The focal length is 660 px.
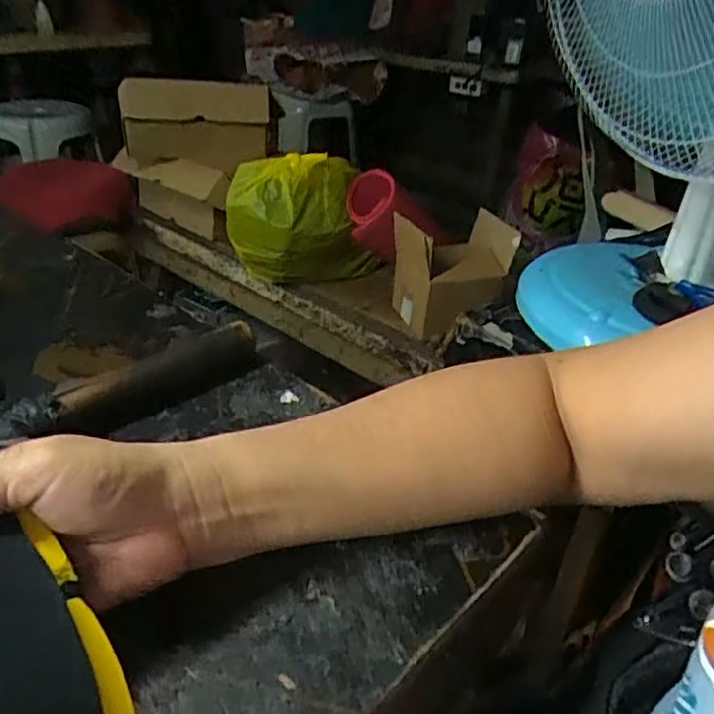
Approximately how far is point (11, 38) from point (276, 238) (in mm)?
1893

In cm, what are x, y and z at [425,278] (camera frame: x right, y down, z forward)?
(9.9, -11.3, 95.1)

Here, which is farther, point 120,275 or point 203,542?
point 120,275

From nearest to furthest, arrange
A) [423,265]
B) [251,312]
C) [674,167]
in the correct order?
[674,167], [423,265], [251,312]

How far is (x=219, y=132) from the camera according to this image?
1341 millimetres

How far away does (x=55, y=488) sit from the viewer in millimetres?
260

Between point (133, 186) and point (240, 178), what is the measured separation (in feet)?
1.383

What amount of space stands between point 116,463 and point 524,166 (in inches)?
72.78

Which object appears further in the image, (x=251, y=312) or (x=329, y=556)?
(x=251, y=312)

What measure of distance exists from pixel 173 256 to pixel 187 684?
47.73 inches

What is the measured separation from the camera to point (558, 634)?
394 millimetres

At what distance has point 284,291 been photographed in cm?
119.2

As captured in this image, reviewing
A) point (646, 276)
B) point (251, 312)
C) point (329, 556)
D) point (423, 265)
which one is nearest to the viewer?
point (329, 556)

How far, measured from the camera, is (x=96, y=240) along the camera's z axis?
59.08 inches

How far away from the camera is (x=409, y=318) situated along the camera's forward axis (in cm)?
107.2

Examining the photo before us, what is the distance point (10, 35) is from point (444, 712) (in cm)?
263.1

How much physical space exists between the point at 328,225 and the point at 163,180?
1.229 feet

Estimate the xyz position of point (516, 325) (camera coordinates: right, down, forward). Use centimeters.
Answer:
(17.4, -3.4, 72.2)

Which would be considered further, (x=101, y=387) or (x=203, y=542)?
(x=101, y=387)

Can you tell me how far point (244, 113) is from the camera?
1.247 m

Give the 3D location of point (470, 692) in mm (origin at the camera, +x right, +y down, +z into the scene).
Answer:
(67, 198, 390)

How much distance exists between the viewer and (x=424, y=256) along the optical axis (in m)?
0.924

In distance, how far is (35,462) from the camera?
262 millimetres
